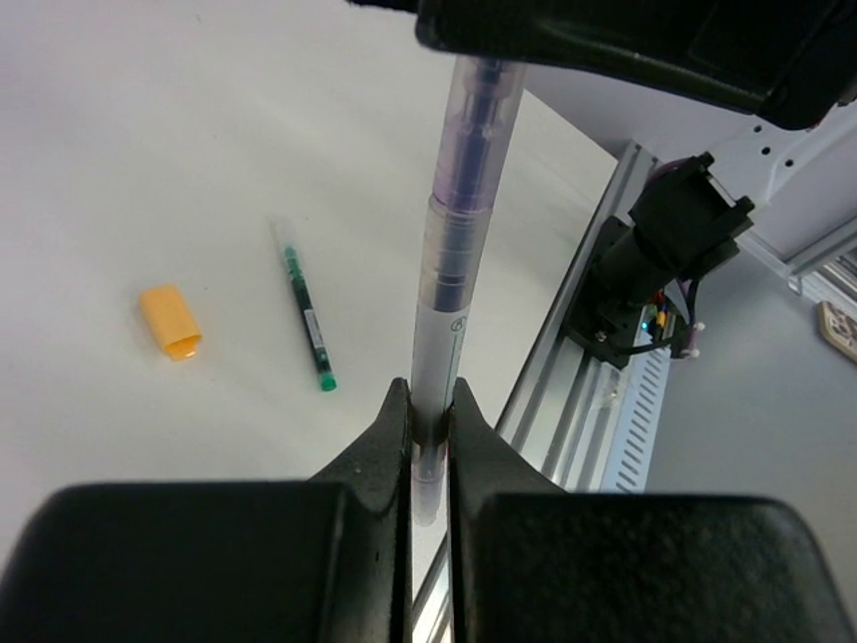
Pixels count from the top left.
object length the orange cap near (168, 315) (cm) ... 4.6
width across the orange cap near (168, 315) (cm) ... 2.4
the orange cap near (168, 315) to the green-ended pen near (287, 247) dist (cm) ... 10.7
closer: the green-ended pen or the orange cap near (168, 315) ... orange cap
